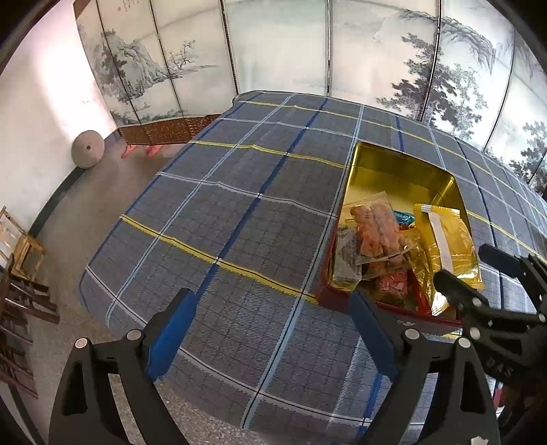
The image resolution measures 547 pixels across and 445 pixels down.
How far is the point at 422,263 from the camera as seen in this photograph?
0.530ft

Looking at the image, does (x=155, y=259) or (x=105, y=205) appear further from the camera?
(x=105, y=205)

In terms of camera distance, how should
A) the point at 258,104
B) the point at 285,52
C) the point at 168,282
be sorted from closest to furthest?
the point at 168,282 < the point at 258,104 < the point at 285,52

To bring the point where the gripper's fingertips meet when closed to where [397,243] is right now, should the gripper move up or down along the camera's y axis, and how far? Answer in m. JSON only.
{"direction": "up", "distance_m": 0.025}

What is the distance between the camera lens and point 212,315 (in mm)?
197

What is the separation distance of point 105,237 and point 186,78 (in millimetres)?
1204

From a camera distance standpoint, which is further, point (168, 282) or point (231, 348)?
point (168, 282)

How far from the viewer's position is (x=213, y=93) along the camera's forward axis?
1.020 m

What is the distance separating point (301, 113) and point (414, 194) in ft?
1.037

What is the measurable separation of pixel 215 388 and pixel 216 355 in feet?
0.109

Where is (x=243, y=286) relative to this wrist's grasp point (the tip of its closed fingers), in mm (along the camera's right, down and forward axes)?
(-30, 21, 84)

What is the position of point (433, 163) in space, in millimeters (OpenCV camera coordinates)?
(328, -141, 321)

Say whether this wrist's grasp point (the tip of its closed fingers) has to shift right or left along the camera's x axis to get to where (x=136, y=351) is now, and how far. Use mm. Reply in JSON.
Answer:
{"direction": "left", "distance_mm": 51}

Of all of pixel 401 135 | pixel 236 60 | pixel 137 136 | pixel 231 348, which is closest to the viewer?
pixel 231 348

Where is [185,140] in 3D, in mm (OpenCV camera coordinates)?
(-678, -712, 1422)

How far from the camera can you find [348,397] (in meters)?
0.139

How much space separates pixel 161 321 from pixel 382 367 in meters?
0.093

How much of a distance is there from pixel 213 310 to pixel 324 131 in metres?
0.374

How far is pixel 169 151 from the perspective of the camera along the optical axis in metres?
1.586

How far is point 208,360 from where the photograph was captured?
0.552ft

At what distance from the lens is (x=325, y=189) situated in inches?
11.31

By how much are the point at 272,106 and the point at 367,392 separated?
1.925 feet

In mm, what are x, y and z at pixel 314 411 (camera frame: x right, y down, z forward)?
(37, 159, 134)

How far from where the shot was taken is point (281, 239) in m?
0.243

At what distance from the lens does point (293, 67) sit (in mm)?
797

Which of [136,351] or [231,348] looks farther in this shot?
[231,348]

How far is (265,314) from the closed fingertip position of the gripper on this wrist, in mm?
80
